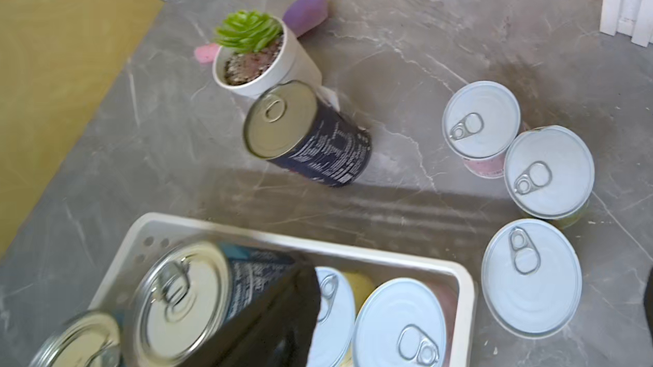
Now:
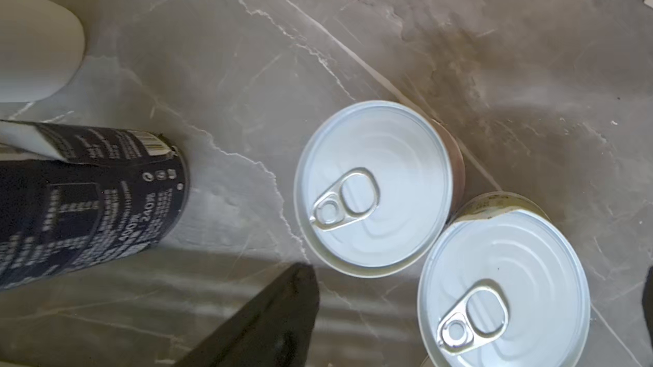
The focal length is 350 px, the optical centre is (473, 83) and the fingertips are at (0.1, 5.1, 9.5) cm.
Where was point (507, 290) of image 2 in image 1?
[549, 165]
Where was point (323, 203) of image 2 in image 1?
[456, 129]
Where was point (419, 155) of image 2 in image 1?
[503, 105]
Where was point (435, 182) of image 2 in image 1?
[511, 117]
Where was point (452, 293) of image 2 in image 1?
[522, 168]
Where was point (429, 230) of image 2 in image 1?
[508, 138]
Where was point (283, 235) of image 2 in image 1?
[421, 175]
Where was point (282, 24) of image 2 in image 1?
[423, 66]
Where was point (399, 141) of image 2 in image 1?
[493, 99]
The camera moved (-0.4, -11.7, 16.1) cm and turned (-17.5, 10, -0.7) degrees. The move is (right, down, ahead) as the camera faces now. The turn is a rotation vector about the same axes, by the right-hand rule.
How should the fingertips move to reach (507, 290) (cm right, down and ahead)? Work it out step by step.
Match in image 1: (549, 165)
Lens distortion: small
Without the rotation = (549, 165) rotated by (17.5, -10, 0.7) degrees = (485, 56)
Shift in y = 56 - 290 = -234 px
Pixels from centre = 56 - 83 = -27 px
Depth = (focal length · move down - pixels from centre · move ahead) / shift = (350 · (-11.7) - (-27) · 16.1) / (-234) = (-4095 - (-434.7)) / (-234) = -3660.3 / (-234) = 15.6 cm
Right of the camera ≈ 1.5 cm
Down from the camera ≈ 8.6 cm
Offset = (right, down, depth) - fingertips = (1.5, 8.6, 15.6) - (0.1, 5.1, 9.5) = (1.4, 3.5, 6.1) cm
Would closing now pinch that exact spot? no
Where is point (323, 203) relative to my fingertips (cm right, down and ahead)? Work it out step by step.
Match in image 1: (456, 129)
Lens distortion: small
Without the rotation = (456, 129) rotated by (17.5, -10, 0.7) degrees = (393, 20)
Shift in y = 20 - 203 = -183 px
Pixels from centre = 20 - 83 = -63 px
Depth = (focal length · move down - pixels from centre · move ahead) / shift = (350 · (-11.7) - (-63) · 16.1) / (-183) = (-4095 - (-1014.3)) / (-183) = -3080.7 / (-183) = 16.8 cm
Right of the camera ≈ -7.2 cm
Down from the camera ≈ 5.4 cm
Offset = (right, down, depth) - fingertips = (-7.2, 5.4, 16.8) - (0.1, 5.1, 9.5) = (-7.3, 0.3, 7.3) cm
Would closing now pinch that exact spot? no
